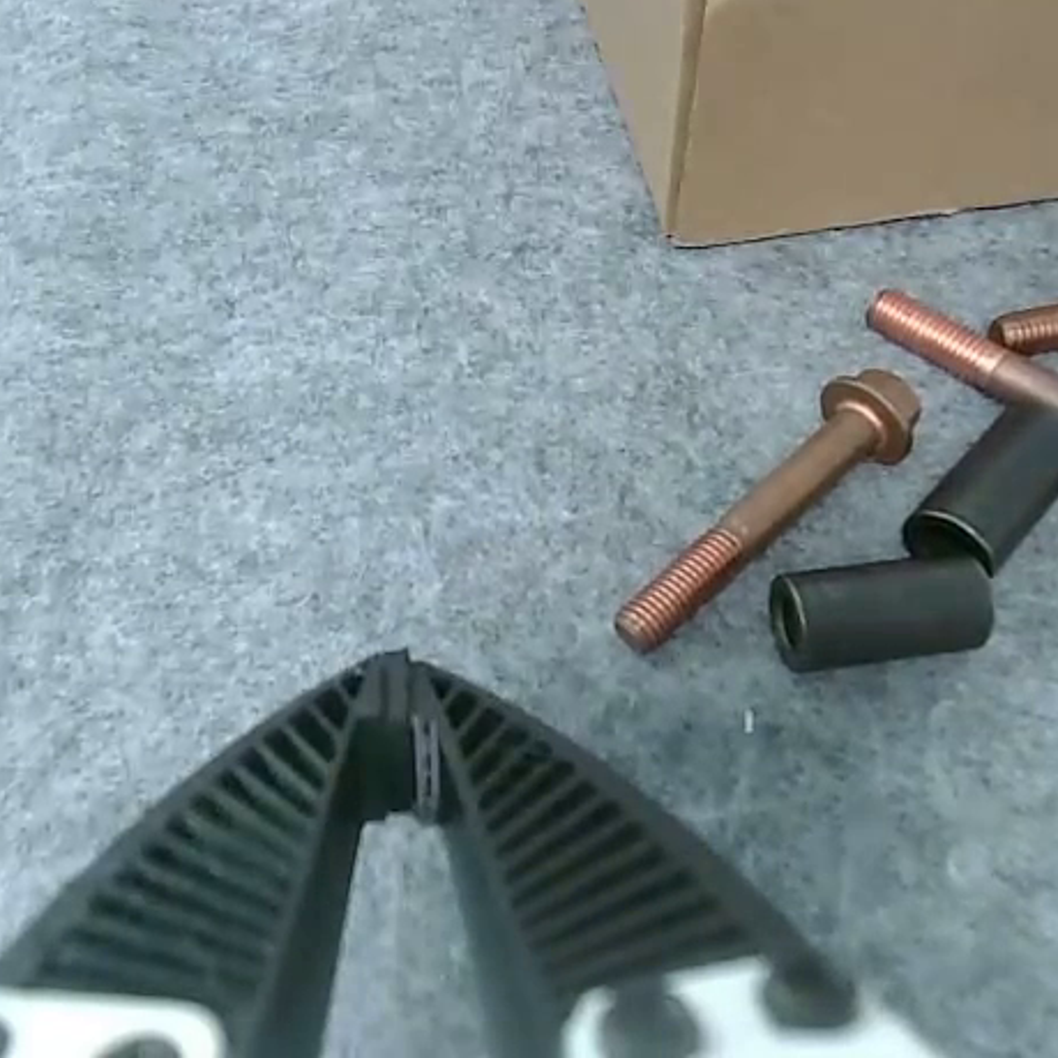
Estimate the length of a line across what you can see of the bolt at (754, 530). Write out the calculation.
True size ~ 7.5 cm
Edges: (636, 650), (903, 382)
Size in the image = sqrt((903 - 636)**2 + (650 - 382)**2) = 378 px
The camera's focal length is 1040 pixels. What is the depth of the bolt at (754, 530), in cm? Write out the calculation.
Depth = focal length * true size / size in the image = 1040 * 7.5 / 378 = 20.6 cm
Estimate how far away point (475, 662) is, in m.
0.193
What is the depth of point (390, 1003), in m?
0.164
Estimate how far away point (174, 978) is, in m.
0.078
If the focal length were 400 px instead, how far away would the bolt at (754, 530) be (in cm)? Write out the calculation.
Depth = focal length * true size / size in the image = 400 * 7.5 / 378 = 7.9 cm
